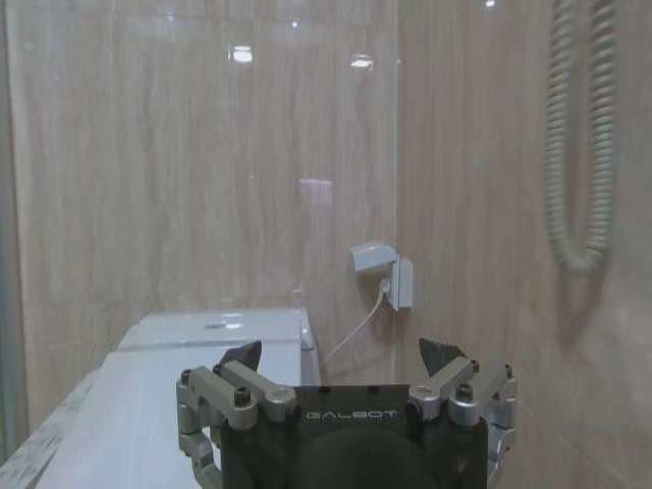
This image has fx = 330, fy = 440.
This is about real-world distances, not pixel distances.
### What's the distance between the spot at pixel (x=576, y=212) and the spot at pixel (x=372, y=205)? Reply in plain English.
The spot at pixel (x=576, y=212) and the spot at pixel (x=372, y=205) sit about 67 cm from each other.

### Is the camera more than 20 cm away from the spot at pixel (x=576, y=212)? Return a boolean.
true

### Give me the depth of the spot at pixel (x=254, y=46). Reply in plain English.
The range from the camera to the spot at pixel (x=254, y=46) is 94 cm.

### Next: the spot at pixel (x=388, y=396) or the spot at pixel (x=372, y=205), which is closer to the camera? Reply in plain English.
Of the spot at pixel (x=388, y=396) and the spot at pixel (x=372, y=205), the shallower in depth is the spot at pixel (x=388, y=396).

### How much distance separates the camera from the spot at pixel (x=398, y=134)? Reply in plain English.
The camera depth at the spot at pixel (x=398, y=134) is 97 cm.

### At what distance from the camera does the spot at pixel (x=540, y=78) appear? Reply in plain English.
From the viewpoint of this photo, the spot at pixel (x=540, y=78) is 41 cm away.

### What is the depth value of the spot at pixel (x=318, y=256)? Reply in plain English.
The camera is separated from the spot at pixel (x=318, y=256) by 98 cm.

